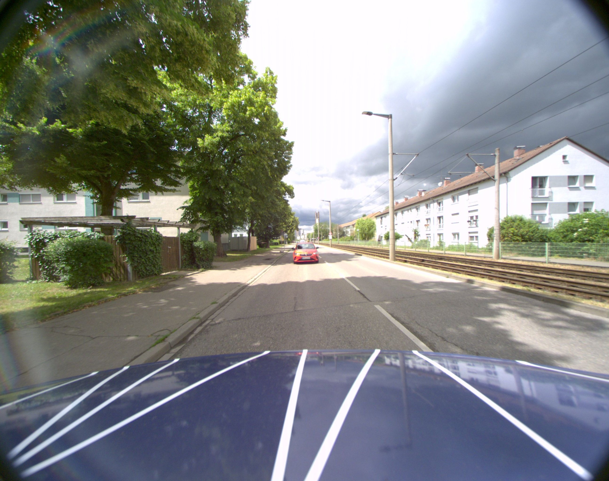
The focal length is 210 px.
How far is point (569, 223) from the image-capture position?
581 inches

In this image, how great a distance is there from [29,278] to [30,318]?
7.48 m

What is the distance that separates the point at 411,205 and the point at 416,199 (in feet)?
11.8

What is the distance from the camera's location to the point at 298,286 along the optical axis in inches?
311

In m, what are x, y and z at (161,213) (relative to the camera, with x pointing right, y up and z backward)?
(-14.16, 2.90, -20.97)

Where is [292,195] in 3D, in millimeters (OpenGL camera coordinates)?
(-2624, 9348, -41826)

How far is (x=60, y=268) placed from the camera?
20.1ft

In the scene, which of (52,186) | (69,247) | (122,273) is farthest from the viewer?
(52,186)

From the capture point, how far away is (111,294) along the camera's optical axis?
20.7 ft

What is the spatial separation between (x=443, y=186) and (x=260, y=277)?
144 ft

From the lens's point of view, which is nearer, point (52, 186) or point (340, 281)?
point (340, 281)

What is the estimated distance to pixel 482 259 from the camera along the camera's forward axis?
51.0ft

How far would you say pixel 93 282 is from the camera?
21.9 feet

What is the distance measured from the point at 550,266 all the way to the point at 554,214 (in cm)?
1709

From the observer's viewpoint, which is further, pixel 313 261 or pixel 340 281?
pixel 313 261

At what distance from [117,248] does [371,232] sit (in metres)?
58.3

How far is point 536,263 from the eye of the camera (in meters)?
12.1

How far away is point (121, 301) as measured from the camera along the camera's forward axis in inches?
228

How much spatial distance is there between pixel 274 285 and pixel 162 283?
437cm

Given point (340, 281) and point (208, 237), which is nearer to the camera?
point (340, 281)

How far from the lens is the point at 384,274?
990cm

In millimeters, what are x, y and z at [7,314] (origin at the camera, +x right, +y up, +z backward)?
(-6388, -1534, -4578)

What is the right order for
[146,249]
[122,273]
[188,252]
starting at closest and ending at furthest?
[122,273] → [146,249] → [188,252]
